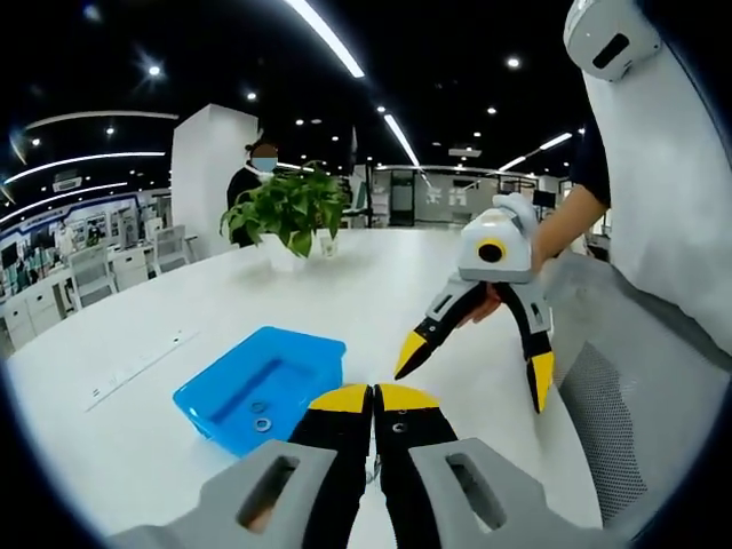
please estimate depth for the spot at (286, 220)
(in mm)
617 mm
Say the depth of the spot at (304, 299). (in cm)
52.4 cm
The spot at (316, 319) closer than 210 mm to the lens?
no
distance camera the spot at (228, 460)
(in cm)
14.2 cm
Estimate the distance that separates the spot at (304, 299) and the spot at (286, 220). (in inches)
9.4 in
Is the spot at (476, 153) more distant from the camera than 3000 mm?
yes
